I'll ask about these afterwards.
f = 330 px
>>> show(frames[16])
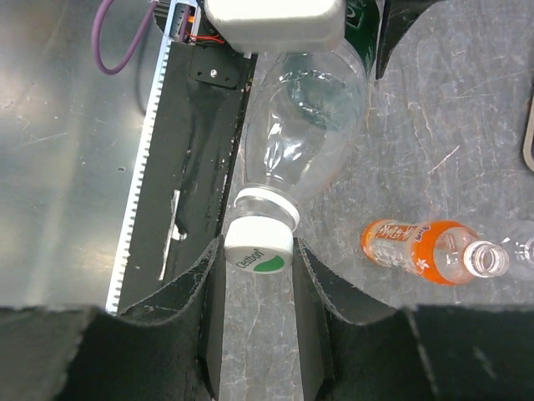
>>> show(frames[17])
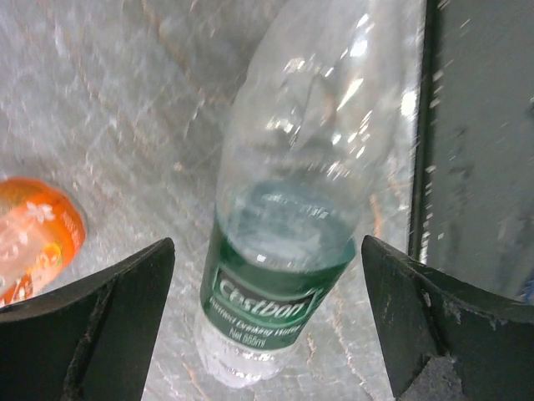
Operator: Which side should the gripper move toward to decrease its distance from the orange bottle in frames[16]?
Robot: right
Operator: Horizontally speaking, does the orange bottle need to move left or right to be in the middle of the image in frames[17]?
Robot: right
